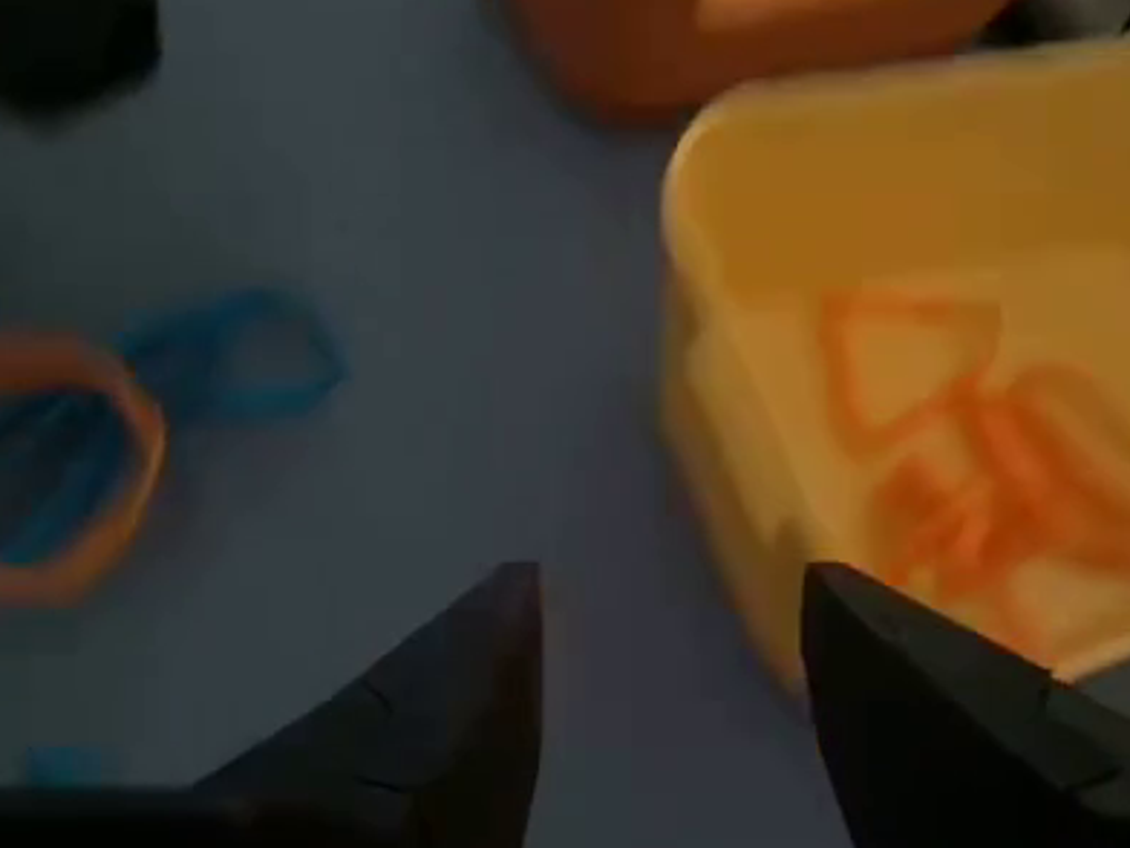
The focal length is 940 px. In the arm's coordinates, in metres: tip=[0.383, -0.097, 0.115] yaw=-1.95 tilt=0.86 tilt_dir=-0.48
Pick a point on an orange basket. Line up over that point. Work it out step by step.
Orange basket: at (678, 4)
Spot straight below the gripper: (574, 771)
Offset right in the image ~ 0.023 m
Offset up in the image ~ 0.197 m
Image right, in the arm's axes = (cos(yaw), sin(yaw)) = (cos(-1.95), sin(-1.95)) = (-0.370, -0.929)
Image up, in the arm's axes = (-sin(yaw), cos(yaw)) = (0.929, -0.370)
Move = offset right * image right + offset up * image up = 0.023 * (-0.370, -0.929) + 0.197 * (0.929, -0.370) = (0.175, -0.094) m
New position = tip + move = (0.383, -0.097) + (0.175, -0.094) = (0.558, -0.191) m
Length of the move = sqrt(0.175**2 + (-0.094)**2) = 0.199 m
Lined up already (within 0.02 m)? 0.199 >= 0.02, so no
